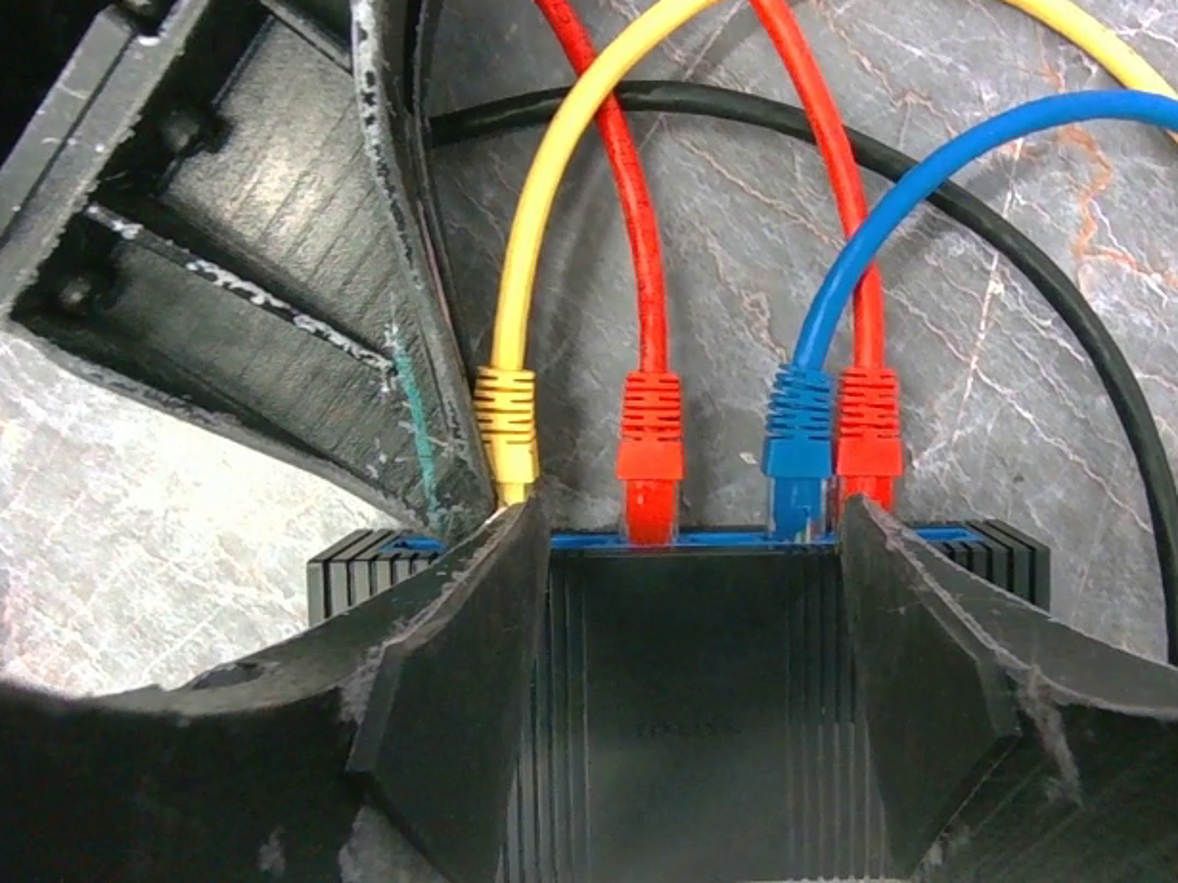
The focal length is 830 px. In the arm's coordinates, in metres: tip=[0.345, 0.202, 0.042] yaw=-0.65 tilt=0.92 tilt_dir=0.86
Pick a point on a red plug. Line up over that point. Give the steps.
Red plug: at (654, 399)
Going straight down, the gripper lands at: (688, 512)
Error right in the image ≈ -0.008 m
Error up in the image ≈ 0.023 m
Image right, in the arm's axes = (cos(yaw), sin(yaw)) = (cos(-0.65), sin(-0.65)) = (0.796, -0.605)
Image up, in the arm's axes = (-sin(yaw), cos(yaw)) = (0.605, 0.796)
Move = error right * image right + error up * image up = -0.008 * (0.796, -0.605) + 0.023 * (0.605, 0.796) = (0.008, 0.023) m
New position = tip + move = (0.345, 0.202) + (0.008, 0.023) = (0.353, 0.225) m
Length of the move = sqrt(0.008^2 + 0.023^2) = 0.024 m
Lined up before moving (within 0.02 m)? 0.024 >= 0.02, so no
